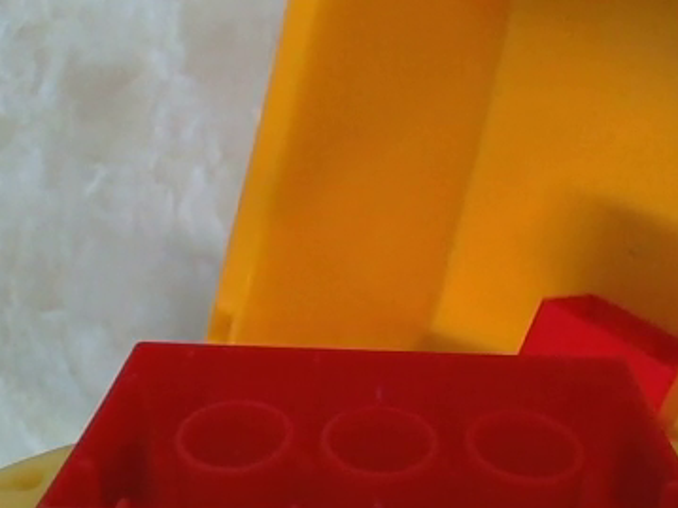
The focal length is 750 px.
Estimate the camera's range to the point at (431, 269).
21 centimetres.
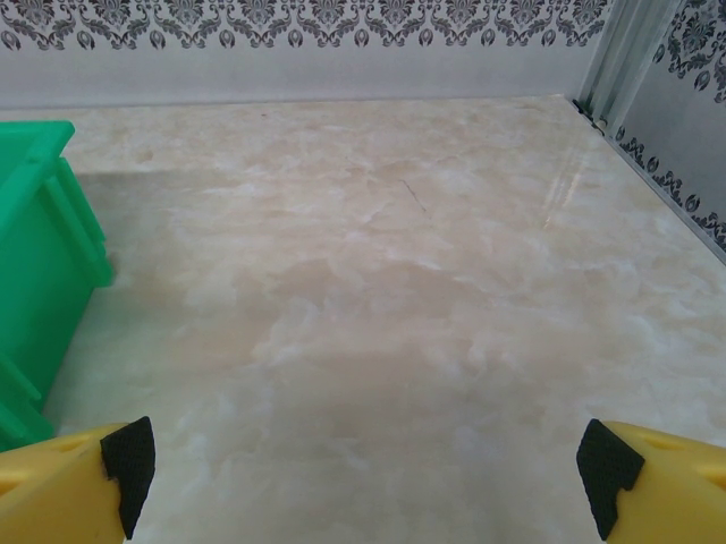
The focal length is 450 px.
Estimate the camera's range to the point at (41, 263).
19 centimetres.
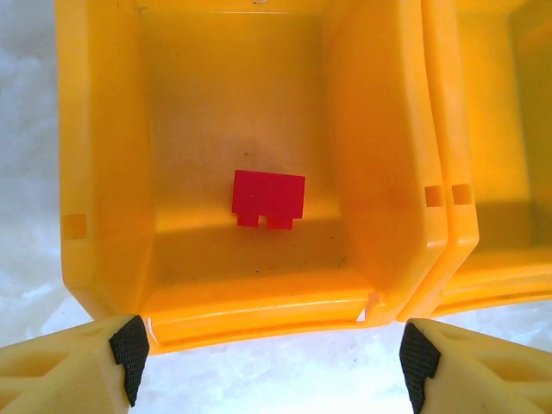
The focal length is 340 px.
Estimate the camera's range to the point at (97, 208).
10 centimetres.
